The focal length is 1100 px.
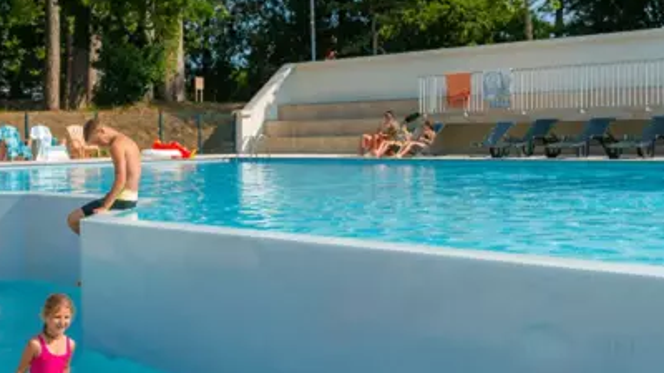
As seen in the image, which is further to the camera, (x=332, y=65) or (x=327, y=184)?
(x=332, y=65)

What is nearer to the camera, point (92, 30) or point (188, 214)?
point (188, 214)

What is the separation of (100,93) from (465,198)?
71.6ft

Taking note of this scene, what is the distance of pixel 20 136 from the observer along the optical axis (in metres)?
26.8

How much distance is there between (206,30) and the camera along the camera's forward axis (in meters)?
39.7

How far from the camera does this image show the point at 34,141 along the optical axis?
934 inches

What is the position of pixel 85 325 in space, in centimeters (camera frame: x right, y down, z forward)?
(-177, 100, 780)

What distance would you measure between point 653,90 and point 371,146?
5.82 metres

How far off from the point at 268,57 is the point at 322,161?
17878 mm

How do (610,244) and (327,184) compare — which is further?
(327,184)

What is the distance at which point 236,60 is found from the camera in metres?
41.0

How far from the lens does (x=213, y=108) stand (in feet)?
108

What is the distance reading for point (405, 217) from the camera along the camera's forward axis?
33.2ft

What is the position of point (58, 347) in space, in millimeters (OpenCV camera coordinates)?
(-1458, 859, 5782)

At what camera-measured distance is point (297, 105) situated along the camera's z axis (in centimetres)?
2895

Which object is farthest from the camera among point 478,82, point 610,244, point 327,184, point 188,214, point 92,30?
point 92,30

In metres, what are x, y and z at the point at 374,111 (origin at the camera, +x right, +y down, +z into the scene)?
(1.01, -1.80, 26.93)

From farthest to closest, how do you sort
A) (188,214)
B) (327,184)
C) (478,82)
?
(478,82)
(327,184)
(188,214)

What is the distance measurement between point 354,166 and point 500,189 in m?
6.90

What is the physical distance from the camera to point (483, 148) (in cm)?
2340

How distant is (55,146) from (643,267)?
70.2 feet

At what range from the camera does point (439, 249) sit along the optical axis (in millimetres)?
5462

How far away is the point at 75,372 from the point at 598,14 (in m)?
33.3
